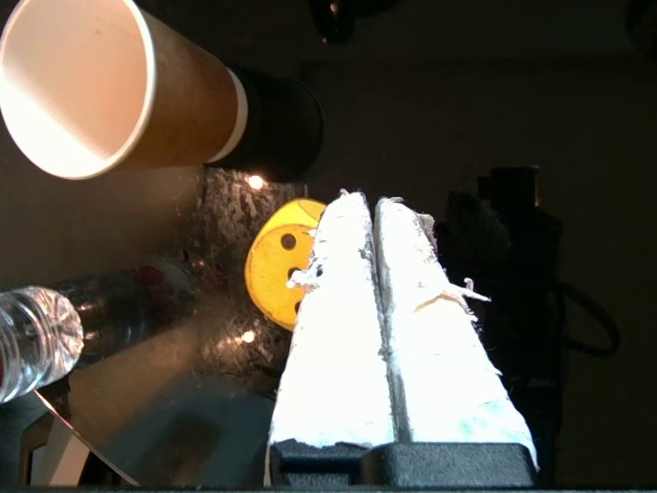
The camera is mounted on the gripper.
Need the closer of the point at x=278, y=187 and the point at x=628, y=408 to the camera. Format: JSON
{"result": "point at x=628, y=408"}
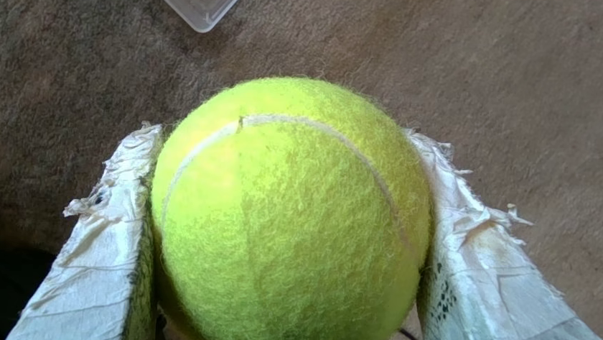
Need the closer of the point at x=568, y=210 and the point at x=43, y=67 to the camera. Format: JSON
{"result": "point at x=43, y=67"}
